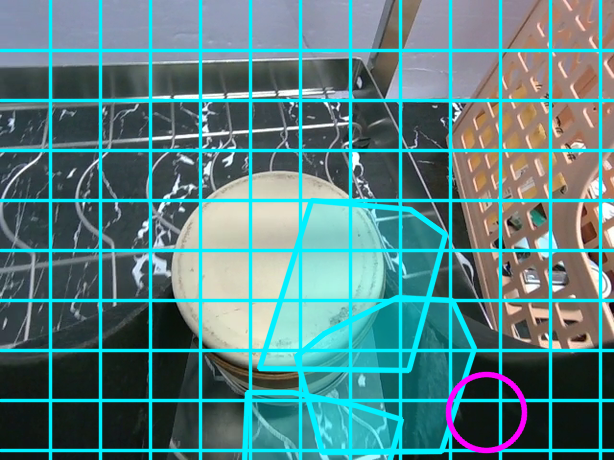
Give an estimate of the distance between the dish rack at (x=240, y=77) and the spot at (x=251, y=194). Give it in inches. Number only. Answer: 6.8
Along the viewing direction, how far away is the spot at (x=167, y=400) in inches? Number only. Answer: 4.5
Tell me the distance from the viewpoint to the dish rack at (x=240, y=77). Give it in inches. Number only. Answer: 10.5
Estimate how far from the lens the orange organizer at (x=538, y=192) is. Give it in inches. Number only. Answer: 9.2
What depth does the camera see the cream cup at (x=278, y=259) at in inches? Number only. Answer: 4.5
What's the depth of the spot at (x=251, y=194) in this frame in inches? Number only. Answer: 5.0
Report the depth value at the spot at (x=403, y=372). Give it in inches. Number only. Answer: 4.4
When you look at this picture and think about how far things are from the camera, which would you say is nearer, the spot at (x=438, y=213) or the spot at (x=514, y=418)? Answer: spot at (x=514, y=418)
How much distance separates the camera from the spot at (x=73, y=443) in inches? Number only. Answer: 2.7
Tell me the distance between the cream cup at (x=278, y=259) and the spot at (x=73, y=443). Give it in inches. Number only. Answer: 2.5
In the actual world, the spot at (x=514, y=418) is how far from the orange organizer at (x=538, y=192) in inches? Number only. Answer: 8.5
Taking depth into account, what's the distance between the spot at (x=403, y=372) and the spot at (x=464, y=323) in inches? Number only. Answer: 1.2
